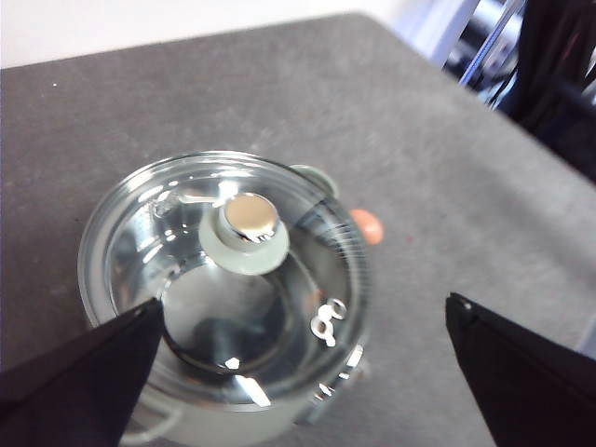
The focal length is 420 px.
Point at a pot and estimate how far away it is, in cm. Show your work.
Location: (278, 423)
Endpoints: (81, 298), (368, 298)
Apparent size = 368 - 81 = 287 px
Actual size ≈ 22.4 cm
Depth = focal length * actual size / apparent size = 420 * 22.4 / 287 = 32.8 cm
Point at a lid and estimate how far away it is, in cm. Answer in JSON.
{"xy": [168, 278], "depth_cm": 44.2}
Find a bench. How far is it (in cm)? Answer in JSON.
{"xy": [234, 83], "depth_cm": 71.4}
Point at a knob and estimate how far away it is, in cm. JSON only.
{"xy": [247, 232], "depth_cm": 30.3}
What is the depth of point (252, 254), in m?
0.309
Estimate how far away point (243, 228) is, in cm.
30.4
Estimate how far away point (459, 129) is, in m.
0.813
